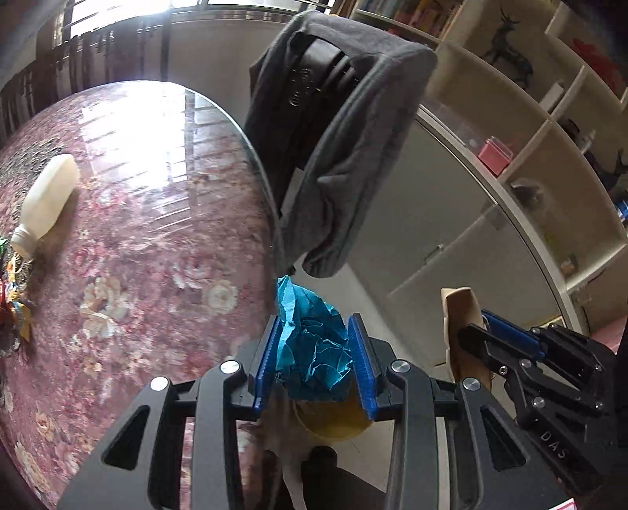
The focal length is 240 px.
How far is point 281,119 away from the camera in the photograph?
46.7cm

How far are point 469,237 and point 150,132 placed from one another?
2.768 ft

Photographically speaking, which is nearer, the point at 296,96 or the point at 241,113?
the point at 296,96

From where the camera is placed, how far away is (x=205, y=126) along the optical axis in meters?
0.315

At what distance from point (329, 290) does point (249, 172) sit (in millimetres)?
896

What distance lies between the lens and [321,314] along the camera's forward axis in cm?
11.2

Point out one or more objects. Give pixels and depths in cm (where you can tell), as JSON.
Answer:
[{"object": "grey garment", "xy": [345, 156], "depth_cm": 31.8}, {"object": "yellow bin", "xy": [334, 425], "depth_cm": 71.9}, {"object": "white plastic bottle", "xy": [47, 200]}, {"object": "table", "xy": [156, 235], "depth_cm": 20.7}, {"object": "crumpled blue paper ball", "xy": [309, 345], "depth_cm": 10.0}]

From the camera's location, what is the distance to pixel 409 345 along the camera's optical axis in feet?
3.446

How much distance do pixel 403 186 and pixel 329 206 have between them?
0.525 meters

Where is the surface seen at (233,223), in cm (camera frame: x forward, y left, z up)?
(24.1, 8.6, 4.1)

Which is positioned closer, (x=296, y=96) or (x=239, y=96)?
(x=296, y=96)

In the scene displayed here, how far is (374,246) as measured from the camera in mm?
1032

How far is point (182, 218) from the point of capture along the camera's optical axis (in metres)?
0.225

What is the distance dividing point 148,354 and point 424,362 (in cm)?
114.5

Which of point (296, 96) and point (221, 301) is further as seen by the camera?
point (296, 96)

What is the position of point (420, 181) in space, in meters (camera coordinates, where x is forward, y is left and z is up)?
(0.723, -0.351, 0.269)

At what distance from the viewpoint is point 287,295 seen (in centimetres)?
11.0

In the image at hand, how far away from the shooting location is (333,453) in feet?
2.377
